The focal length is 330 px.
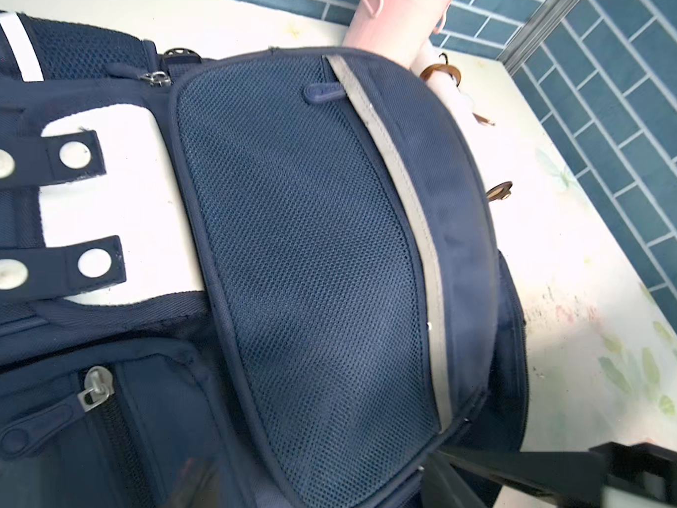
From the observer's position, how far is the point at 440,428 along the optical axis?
7.10 inches

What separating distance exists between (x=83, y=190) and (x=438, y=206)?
0.189m

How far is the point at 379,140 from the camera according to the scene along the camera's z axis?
0.203 metres

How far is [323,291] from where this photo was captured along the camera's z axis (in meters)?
0.163

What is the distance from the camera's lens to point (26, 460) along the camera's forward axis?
111 millimetres

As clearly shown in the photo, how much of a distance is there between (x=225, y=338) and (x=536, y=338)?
0.365 m

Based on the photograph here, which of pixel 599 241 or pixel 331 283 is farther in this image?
pixel 599 241

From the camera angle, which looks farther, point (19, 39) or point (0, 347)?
point (19, 39)

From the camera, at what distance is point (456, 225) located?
0.649 feet

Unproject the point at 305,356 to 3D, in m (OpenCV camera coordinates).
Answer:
(-0.016, 0.045, 0.151)

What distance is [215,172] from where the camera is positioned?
171 mm

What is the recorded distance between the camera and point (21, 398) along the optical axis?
119mm

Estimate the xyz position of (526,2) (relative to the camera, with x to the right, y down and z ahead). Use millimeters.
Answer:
(329, -413, 641)

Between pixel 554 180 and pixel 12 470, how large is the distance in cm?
69.7

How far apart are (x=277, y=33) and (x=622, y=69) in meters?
0.583

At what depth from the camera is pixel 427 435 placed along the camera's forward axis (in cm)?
17.5

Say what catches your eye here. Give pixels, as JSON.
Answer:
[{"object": "mesh panel", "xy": [302, 242]}]
